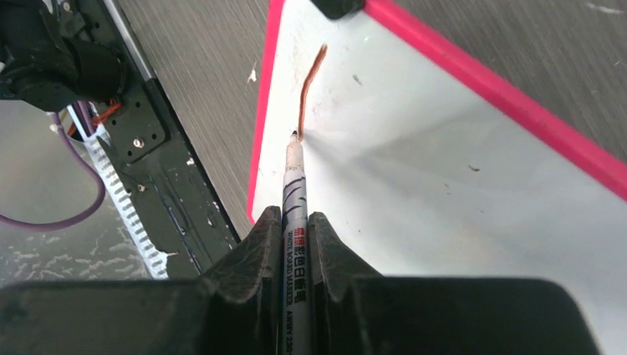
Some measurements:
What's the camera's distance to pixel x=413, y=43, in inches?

4.3

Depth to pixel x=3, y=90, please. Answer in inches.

11.0

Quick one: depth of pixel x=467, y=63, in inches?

4.1

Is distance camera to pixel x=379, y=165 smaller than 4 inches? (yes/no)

No

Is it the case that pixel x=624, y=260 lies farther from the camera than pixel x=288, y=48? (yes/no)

No

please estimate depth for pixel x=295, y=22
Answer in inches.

5.3

